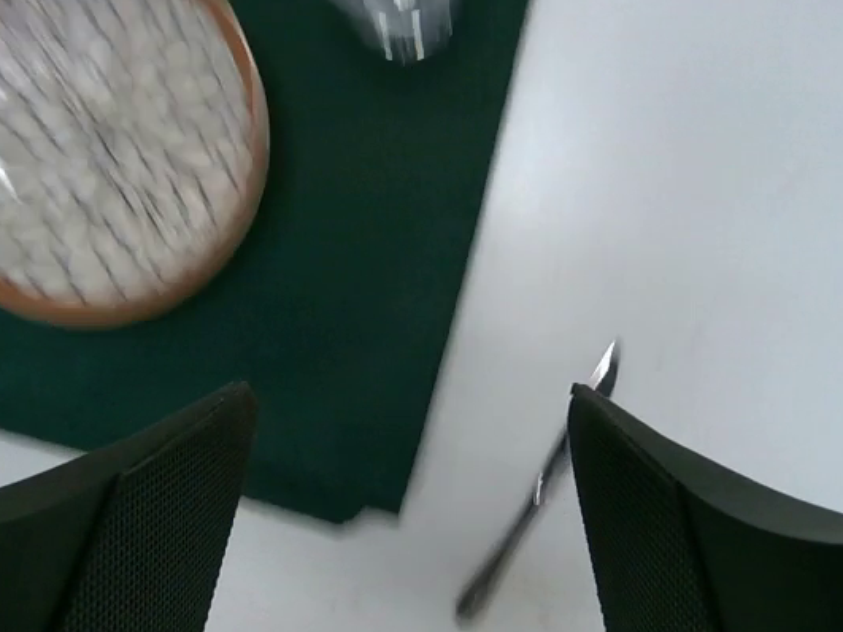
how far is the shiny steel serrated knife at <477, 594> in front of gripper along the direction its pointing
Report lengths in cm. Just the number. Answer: 3.3
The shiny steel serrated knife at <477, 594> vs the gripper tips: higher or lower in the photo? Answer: lower
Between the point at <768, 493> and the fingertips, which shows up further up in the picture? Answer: the fingertips
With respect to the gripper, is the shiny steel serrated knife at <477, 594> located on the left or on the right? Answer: right
